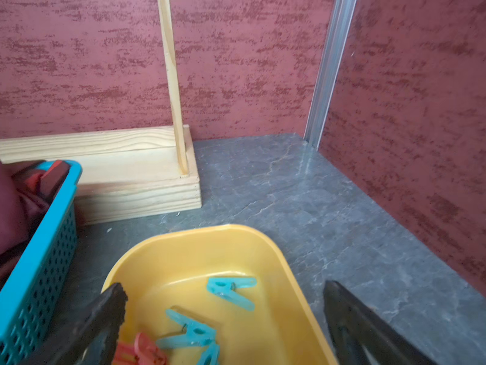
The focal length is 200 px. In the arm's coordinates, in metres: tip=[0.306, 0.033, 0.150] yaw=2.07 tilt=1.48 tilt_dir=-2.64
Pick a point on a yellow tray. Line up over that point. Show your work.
Yellow tray: at (186, 235)
Where the gripper would land: below the picture
Error right in the picture: about -0.041 m
Error up in the picture: about 0.102 m
Picture right, in the arm's axes = (cos(yaw), sin(yaw)) = (cos(2.07), sin(2.07)) = (-0.479, 0.878)
Picture up, in the arm's axes = (-sin(yaw), cos(yaw)) = (-0.878, -0.479)
Move = error right * picture right + error up * picture up = -0.041 * (-0.479, 0.878) + 0.102 * (-0.878, -0.479) = (-0.070, -0.085) m
Goal = tip + move = (0.306, 0.033) + (-0.070, -0.085) = (0.236, -0.052) m
Length of the move = sqrt((-0.070)^2 + (-0.085)^2) = 0.110 m
Lined up to begin with (within 0.02 m)? 0.110 >= 0.02, so no
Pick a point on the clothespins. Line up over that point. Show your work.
Clothespins: at (229, 292)
Where the gripper would land: below the picture
Error right in the picture: about 0.004 m
Error up in the picture: about 0.074 m
Picture right, in the arm's axes = (cos(yaw), sin(yaw)) = (cos(2.07), sin(2.07)) = (-0.479, 0.878)
Picture up, in the arm's axes = (-sin(yaw), cos(yaw)) = (-0.878, -0.479)
Move = error right * picture right + error up * picture up = 0.004 * (-0.479, 0.878) + 0.074 * (-0.878, -0.479) = (-0.067, -0.032) m
Goal = tip + move = (0.306, 0.033) + (-0.067, -0.032) = (0.239, 0.001) m
Length of the move = sqrt((-0.067)^2 + (-0.032)^2) = 0.074 m
Lined up to begin with (within 0.02 m)? 0.074 >= 0.02, so no
